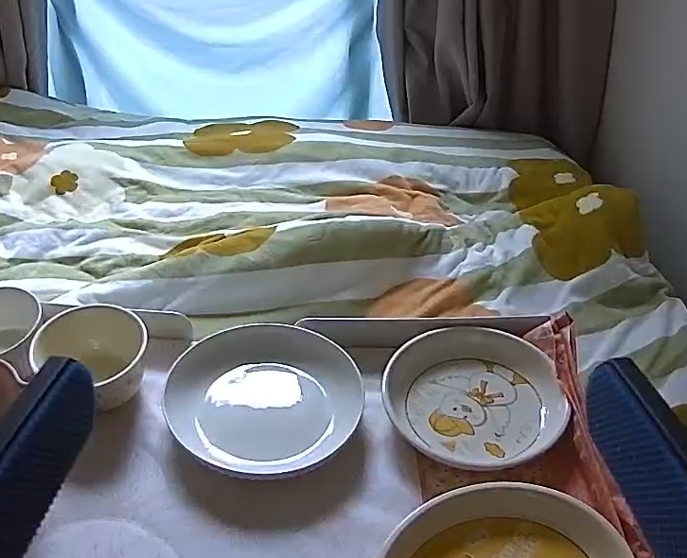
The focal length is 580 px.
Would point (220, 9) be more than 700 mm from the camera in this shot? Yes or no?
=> yes
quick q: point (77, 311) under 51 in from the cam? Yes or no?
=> yes
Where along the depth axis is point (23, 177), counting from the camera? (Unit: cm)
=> ~114.6 cm
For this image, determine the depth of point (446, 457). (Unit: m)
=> ~0.459 m
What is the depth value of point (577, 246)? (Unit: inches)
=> ~36.8 in
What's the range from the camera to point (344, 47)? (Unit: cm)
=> ~160.3 cm
